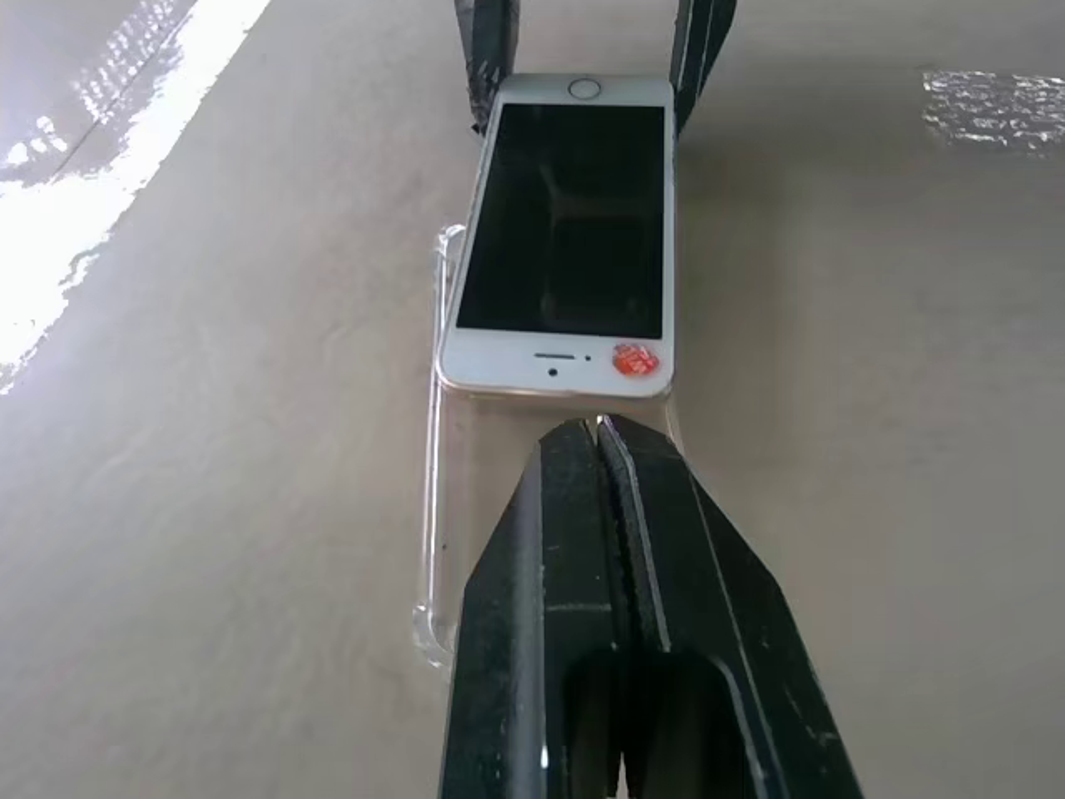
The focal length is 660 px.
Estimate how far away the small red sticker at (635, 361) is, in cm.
14.7
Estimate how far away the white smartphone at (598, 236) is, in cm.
17.0
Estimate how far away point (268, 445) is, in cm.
16.0
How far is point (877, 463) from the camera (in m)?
0.141
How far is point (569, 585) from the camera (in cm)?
6.1
